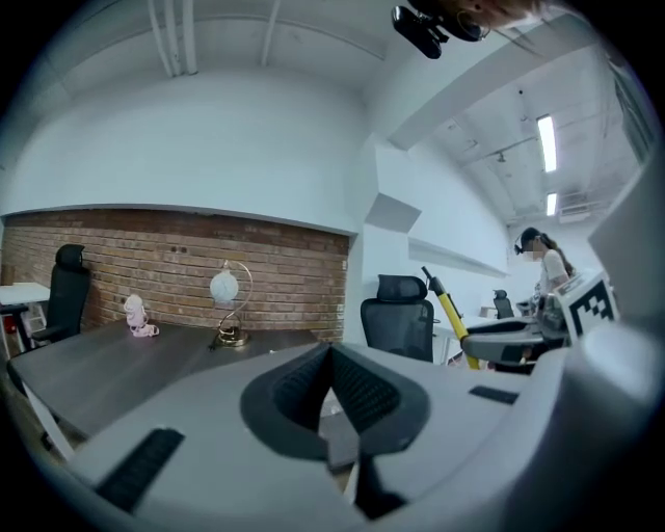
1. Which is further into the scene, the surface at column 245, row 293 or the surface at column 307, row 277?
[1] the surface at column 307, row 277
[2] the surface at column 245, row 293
[1]
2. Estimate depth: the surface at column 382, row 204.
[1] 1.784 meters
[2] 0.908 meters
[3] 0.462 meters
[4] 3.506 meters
[2]
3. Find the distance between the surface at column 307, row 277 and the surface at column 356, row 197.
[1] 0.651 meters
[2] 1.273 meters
[1]
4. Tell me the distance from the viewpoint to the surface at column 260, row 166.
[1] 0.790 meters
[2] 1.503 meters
[1]
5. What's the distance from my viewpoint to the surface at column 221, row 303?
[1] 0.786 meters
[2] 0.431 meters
[1]
